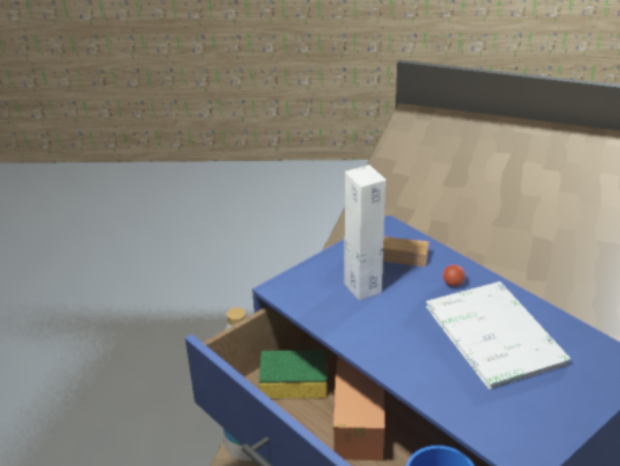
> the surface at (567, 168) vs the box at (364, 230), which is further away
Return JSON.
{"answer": "surface at (567, 168)"}
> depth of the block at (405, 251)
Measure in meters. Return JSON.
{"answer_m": 1.243}
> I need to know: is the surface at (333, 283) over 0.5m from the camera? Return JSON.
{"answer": true}
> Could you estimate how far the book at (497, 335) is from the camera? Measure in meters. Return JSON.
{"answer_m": 1.104}
